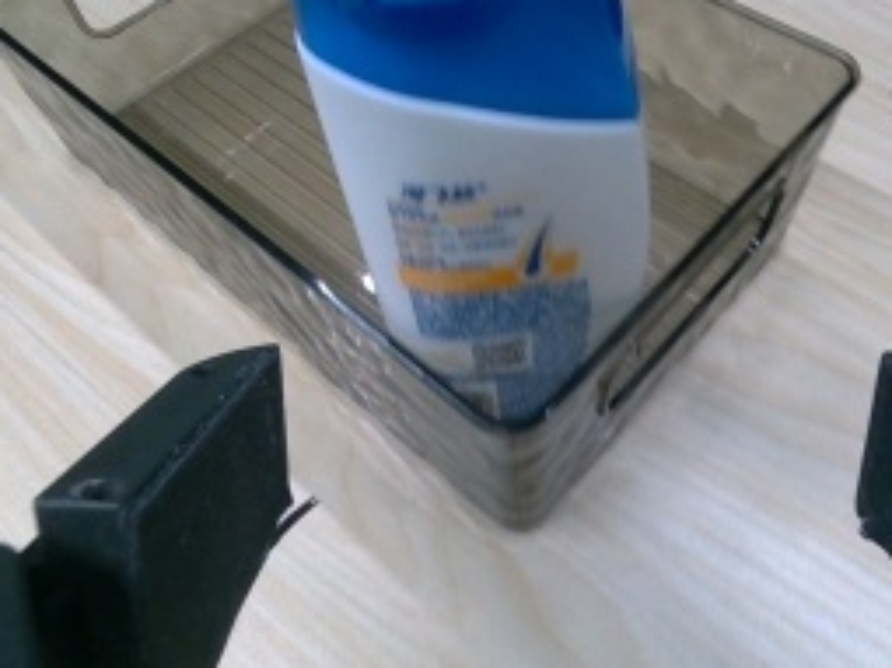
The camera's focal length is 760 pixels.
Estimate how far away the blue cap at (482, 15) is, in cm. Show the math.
True size ≈ 5.4 cm
Opposite edges: (299, 15), (620, 15)
Apparent size = 620 - 299 = 321 px
Distance from the camera = focal length × true size / apparent size = 760 × 5.4 / 321 = 12.8 cm
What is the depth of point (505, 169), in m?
0.135
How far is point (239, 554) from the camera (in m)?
0.084
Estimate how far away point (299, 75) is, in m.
0.329
